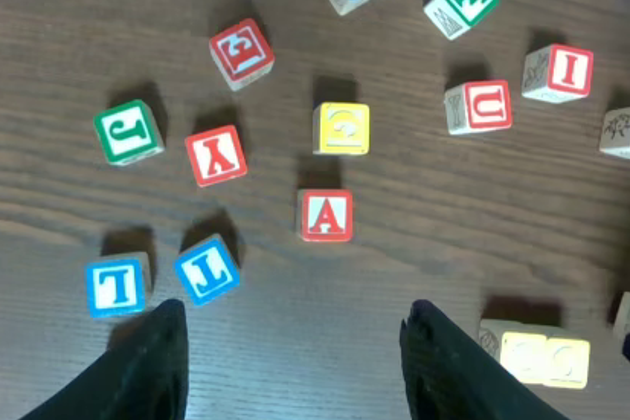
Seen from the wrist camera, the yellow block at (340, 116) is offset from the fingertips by 0.030 meters right.
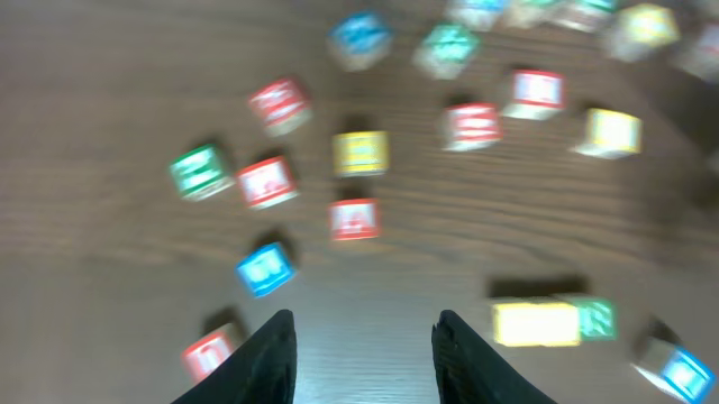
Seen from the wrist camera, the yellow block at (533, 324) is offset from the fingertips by 0.132 meters right.
